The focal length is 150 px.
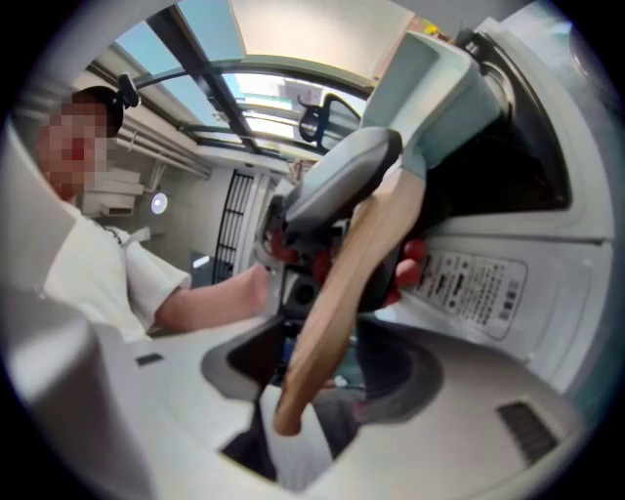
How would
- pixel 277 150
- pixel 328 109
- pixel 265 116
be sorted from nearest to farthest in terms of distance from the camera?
pixel 328 109 → pixel 265 116 → pixel 277 150

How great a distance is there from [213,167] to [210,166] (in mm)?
112

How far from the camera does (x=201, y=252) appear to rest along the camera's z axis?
15.354ft

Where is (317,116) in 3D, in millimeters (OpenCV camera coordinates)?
(11, -667, 607)

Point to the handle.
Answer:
(337,294)

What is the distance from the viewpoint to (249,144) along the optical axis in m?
2.750

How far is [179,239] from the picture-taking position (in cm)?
444.4

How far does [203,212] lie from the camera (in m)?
4.446

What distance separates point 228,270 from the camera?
16.353 feet

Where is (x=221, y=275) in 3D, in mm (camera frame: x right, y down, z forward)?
(-3577, 1072, 4987)

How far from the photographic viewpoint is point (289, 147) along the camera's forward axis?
9.210ft

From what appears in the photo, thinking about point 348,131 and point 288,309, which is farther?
point 348,131

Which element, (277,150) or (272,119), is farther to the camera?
(277,150)

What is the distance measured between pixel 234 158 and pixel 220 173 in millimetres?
1639

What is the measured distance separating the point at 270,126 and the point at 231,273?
484.0 centimetres

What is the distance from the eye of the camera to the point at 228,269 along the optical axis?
4.967 metres

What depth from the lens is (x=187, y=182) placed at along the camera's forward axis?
4133 mm

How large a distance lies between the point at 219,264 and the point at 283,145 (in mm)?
4552
